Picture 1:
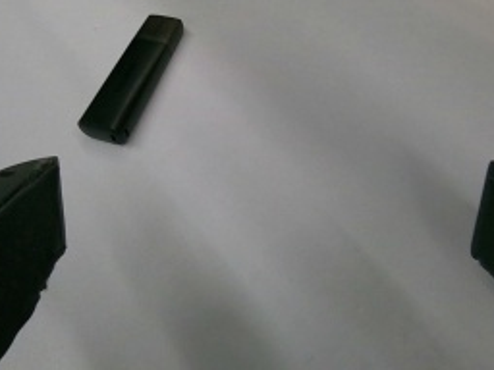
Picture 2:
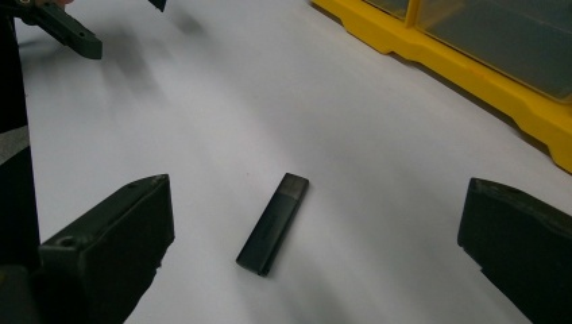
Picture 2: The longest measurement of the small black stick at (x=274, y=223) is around 61 mm.
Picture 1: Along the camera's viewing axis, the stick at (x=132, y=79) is 160 mm out.
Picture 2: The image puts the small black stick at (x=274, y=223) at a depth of 164 mm.
